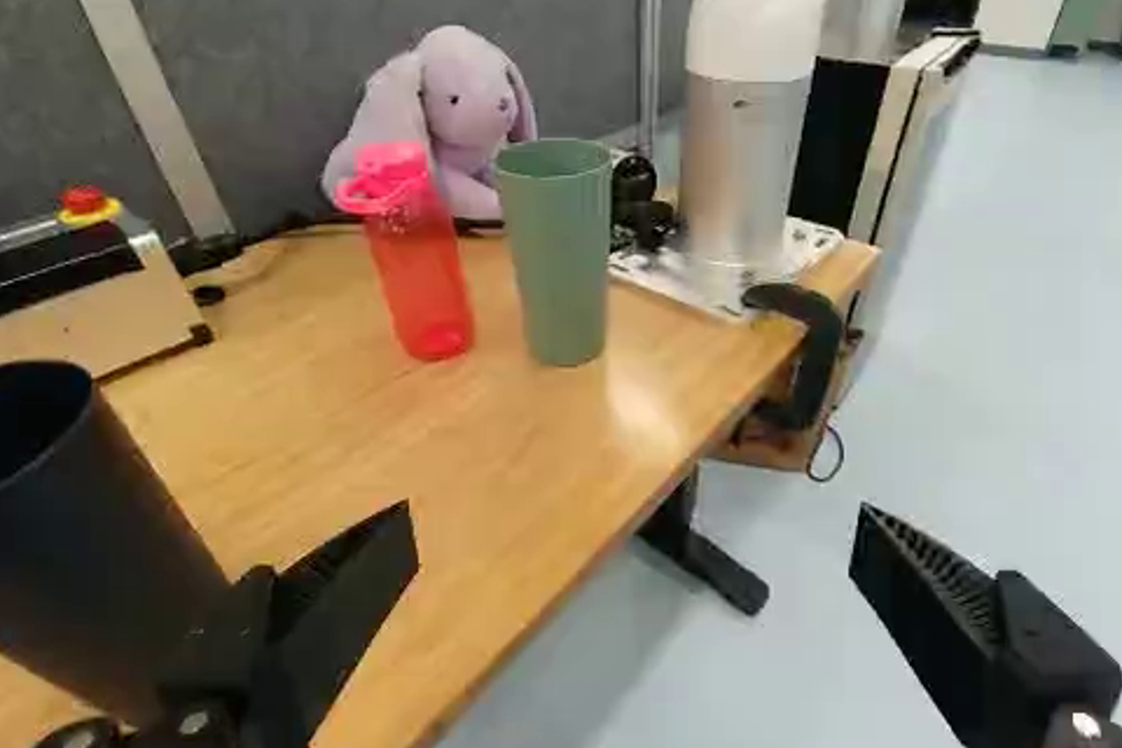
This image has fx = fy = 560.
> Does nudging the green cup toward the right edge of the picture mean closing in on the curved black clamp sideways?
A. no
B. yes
B. yes
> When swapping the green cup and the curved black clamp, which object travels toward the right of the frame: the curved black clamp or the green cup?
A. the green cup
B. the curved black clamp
A. the green cup
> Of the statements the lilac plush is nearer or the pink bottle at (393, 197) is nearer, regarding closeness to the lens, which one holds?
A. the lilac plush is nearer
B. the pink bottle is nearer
B. the pink bottle is nearer
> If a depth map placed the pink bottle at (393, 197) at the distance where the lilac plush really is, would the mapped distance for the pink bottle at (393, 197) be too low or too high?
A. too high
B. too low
A. too high
